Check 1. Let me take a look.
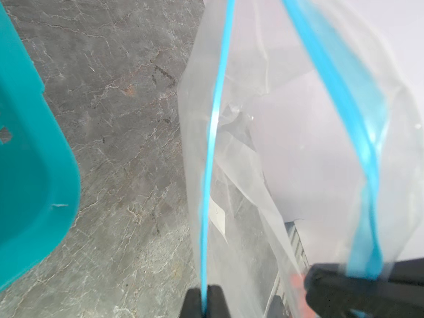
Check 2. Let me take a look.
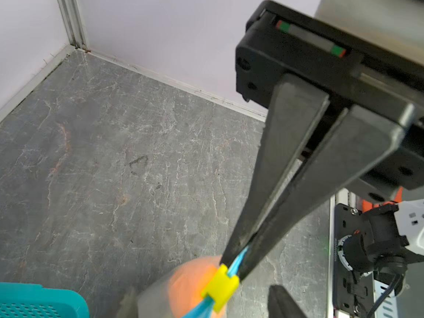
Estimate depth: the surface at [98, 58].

638 mm.

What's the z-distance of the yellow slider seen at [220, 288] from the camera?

93 mm.

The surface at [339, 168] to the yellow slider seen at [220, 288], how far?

60 mm.

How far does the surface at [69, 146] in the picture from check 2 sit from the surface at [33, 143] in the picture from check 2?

69 mm.

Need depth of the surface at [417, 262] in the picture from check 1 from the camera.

109 mm.

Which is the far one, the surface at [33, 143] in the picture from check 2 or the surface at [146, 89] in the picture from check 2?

The surface at [146, 89] in the picture from check 2.

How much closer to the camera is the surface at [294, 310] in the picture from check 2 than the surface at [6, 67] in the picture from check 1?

23 mm.

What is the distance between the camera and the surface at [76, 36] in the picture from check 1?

257 mm.

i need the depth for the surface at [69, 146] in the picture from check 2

491 mm.

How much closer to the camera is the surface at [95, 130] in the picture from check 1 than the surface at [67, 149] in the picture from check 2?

239 mm.

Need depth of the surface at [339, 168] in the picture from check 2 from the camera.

92 mm.

